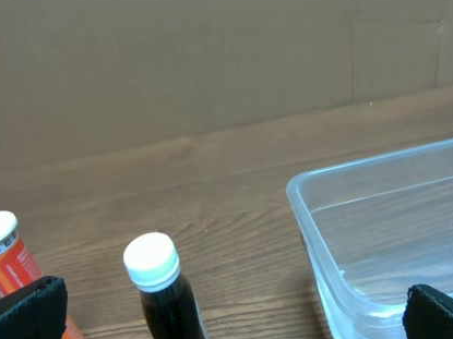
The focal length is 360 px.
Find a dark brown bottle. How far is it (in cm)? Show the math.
Pixel: (152, 262)
Edge pixels: (144, 313), (193, 295)
Apparent size = √((193 − 144)² + (313 − 295)²) = 52 px
Actual size ≈ 3.0 cm
Depth = focal length × actual size / apparent size = 360 × 3.0 / 52 = 20.8 cm
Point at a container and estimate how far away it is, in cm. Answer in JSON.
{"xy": [450, 215], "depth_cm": 34.1}
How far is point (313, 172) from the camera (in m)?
0.262
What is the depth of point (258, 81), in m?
0.586
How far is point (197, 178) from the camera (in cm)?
49.1
